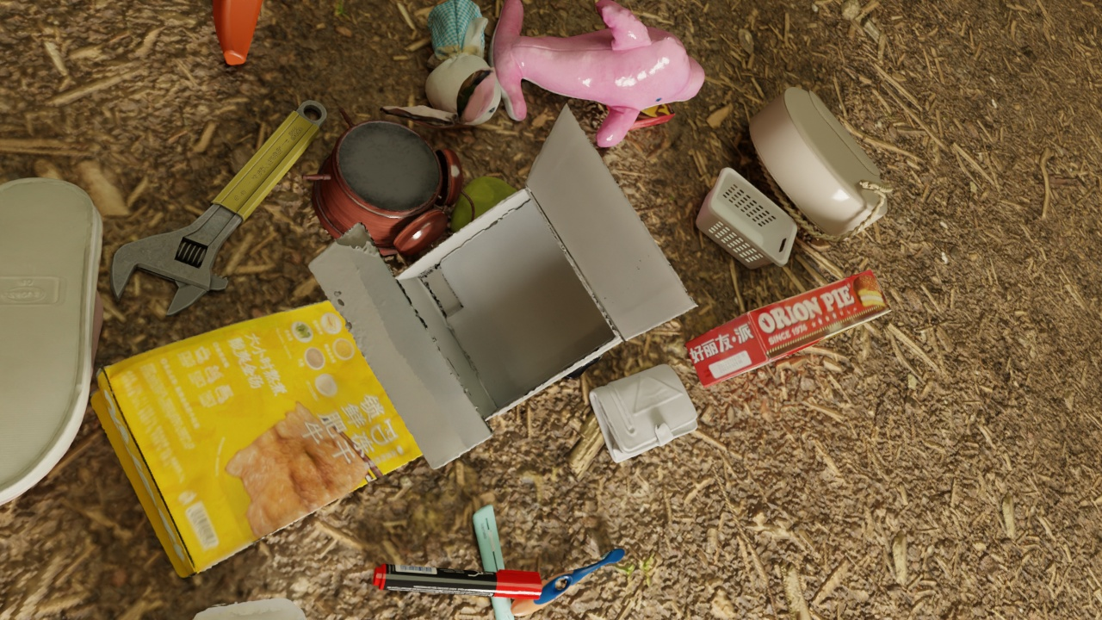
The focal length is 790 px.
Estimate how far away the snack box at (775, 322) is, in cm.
93.5
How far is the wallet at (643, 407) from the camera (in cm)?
84.3
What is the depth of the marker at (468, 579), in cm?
68.0
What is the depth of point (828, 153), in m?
1.012
